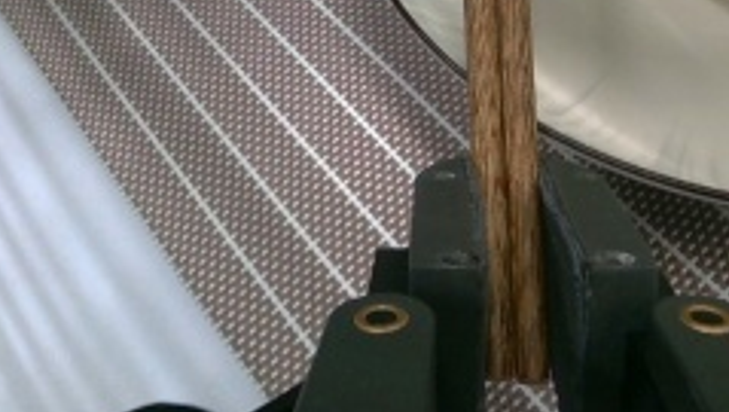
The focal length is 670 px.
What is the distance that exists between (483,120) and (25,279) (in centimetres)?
11.7

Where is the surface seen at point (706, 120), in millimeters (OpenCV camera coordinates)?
(65, -16, 118)

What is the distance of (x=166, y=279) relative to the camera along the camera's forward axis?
149mm

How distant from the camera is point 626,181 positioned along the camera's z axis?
5.05 inches

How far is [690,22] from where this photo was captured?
0.419 ft

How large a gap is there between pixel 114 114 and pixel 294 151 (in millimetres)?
49

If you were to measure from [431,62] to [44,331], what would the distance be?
10.2 cm

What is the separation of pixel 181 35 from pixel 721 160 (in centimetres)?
13.0

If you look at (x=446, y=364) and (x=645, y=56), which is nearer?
(x=446, y=364)

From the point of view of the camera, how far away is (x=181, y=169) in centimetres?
15.7

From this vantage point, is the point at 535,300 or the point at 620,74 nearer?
the point at 535,300

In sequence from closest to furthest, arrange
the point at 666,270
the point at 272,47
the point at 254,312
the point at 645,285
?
the point at 645,285 → the point at 666,270 → the point at 254,312 → the point at 272,47

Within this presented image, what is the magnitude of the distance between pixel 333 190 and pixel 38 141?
7.9cm

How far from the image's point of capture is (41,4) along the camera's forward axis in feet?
0.624

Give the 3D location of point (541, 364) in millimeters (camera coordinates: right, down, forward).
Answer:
(24, 21, 87)

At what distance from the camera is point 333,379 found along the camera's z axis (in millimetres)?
61

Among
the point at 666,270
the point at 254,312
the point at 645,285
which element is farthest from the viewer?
the point at 254,312

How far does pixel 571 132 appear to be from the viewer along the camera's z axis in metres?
0.117

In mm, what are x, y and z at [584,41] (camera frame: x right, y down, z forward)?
(46, -34, 132)

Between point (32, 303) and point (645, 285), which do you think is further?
point (32, 303)

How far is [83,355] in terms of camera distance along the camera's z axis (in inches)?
5.81

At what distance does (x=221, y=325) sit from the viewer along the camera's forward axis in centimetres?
14.1

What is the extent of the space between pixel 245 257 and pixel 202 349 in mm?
20
